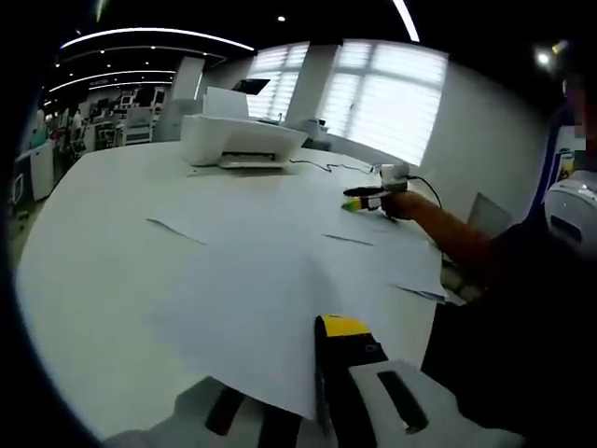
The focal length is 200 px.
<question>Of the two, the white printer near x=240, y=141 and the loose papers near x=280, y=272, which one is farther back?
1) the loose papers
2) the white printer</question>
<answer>2) the white printer</answer>
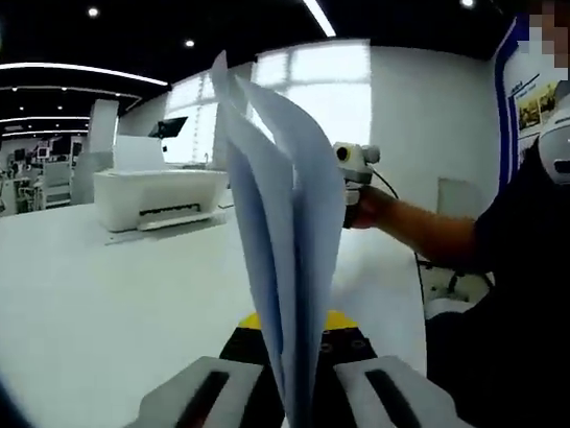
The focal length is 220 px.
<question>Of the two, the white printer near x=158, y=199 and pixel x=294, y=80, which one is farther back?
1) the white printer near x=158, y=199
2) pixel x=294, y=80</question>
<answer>2) pixel x=294, y=80</answer>
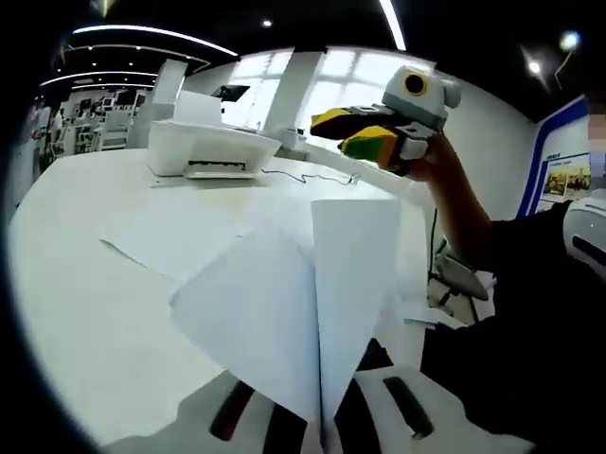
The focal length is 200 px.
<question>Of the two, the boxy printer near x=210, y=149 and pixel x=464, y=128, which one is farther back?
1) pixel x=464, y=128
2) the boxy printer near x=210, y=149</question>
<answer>1) pixel x=464, y=128</answer>
